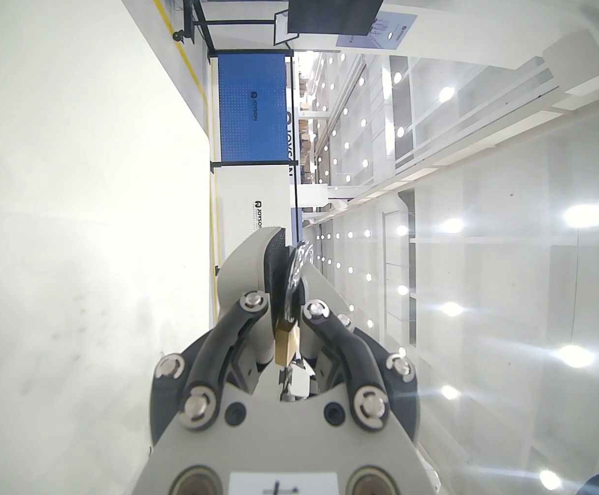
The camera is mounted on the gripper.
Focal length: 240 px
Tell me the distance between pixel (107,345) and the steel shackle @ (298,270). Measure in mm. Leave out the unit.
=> 258
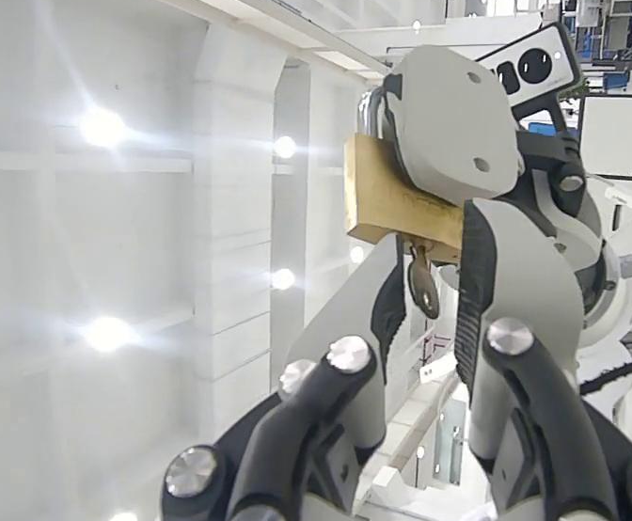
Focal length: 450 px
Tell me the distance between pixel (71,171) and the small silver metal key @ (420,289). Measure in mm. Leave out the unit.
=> 3672
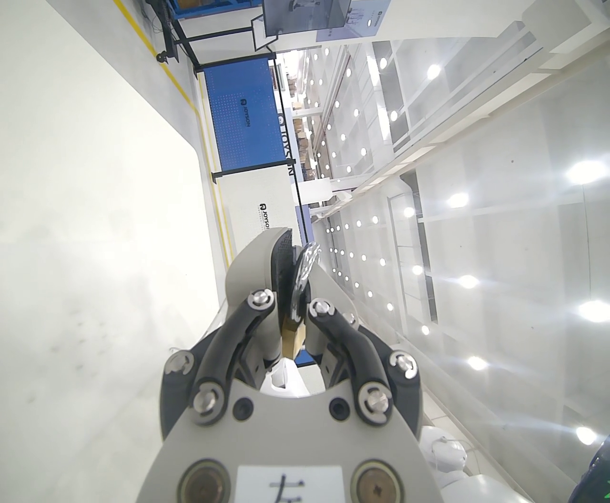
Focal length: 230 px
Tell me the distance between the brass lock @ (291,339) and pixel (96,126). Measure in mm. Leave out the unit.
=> 354
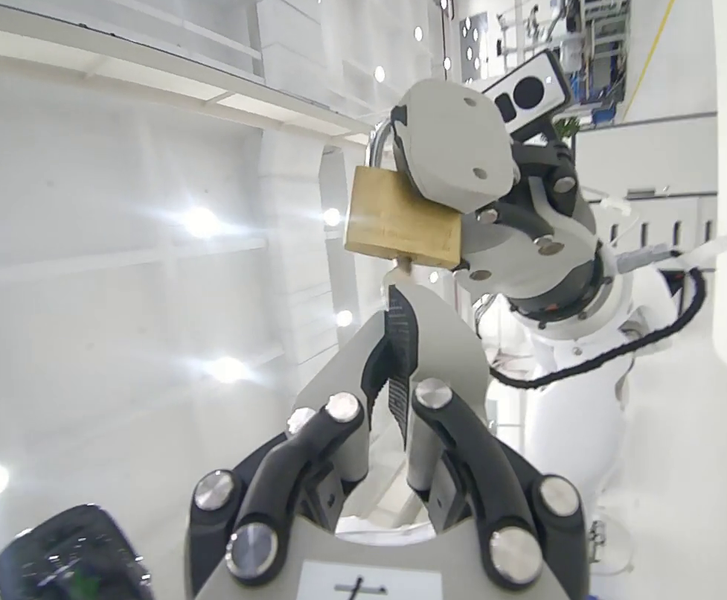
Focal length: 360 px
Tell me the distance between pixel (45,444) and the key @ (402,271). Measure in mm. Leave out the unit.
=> 3419
